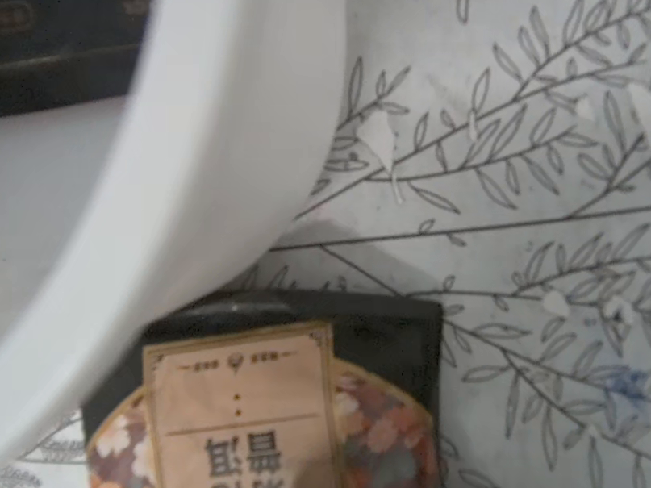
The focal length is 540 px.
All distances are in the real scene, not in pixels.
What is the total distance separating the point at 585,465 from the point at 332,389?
46 mm

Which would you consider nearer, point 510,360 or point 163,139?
point 163,139

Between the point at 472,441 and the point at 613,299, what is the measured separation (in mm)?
34

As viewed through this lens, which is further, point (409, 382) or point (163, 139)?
point (409, 382)

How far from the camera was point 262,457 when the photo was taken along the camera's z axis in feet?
0.32

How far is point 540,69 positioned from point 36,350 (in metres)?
0.08

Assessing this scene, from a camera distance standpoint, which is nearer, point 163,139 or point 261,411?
point 163,139

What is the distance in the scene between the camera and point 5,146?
0.389ft

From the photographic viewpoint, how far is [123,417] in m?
0.11

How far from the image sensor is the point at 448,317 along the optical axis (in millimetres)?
96

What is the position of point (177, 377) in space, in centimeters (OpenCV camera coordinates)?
(-2.6, 2.3, 10.3)

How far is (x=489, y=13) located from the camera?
9.1 centimetres

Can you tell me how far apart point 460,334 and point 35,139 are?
9.1cm

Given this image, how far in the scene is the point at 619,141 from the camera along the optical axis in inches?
3.36

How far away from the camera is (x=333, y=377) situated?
95mm

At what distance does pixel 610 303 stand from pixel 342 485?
0.05 m

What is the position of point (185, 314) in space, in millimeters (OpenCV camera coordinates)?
(-25, 12, 106)

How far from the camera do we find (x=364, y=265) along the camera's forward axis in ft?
0.33

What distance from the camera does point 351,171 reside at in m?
0.10

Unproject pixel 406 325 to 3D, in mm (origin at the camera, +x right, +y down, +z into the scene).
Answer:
(15, 13, 94)
